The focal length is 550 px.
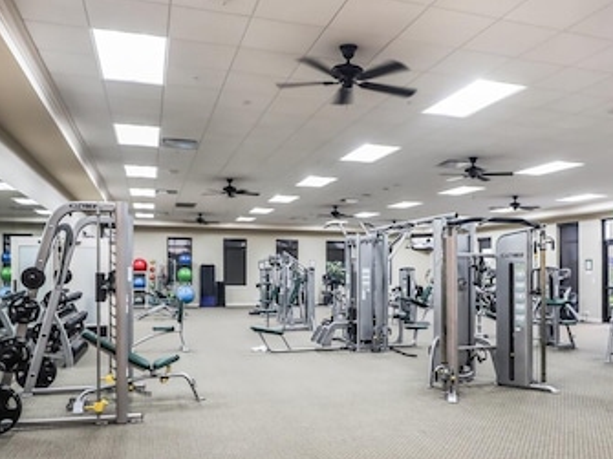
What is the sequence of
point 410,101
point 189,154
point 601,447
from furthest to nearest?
point 189,154, point 410,101, point 601,447

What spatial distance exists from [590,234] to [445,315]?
991 cm

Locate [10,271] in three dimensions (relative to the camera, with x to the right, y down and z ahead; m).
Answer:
(-3.24, 0.46, 6.12)

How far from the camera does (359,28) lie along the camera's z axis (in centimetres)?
393

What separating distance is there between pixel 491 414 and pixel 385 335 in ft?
11.9

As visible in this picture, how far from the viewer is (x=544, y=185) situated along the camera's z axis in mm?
10386

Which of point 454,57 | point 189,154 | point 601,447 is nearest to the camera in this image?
point 601,447

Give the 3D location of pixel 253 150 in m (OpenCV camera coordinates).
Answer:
(-0.74, -1.11, 7.79)

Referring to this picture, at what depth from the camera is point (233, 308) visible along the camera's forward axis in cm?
1763

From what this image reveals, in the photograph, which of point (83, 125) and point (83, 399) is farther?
point (83, 125)

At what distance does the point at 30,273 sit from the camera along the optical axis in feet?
14.1

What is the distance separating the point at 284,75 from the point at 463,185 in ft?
21.4

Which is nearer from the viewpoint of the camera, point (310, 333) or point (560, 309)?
point (560, 309)

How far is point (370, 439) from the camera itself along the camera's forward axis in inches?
156

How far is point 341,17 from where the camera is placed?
3.77 metres

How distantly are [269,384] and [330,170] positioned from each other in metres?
4.27

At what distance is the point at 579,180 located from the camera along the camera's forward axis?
382 inches

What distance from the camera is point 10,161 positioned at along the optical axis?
625 cm

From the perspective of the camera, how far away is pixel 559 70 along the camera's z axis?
15.0 ft

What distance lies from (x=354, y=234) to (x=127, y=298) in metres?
4.70

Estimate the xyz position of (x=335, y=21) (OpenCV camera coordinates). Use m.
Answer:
(0.21, -1.45, 3.82)

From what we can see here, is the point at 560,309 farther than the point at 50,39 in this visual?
Yes

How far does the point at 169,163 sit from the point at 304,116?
3.45 m
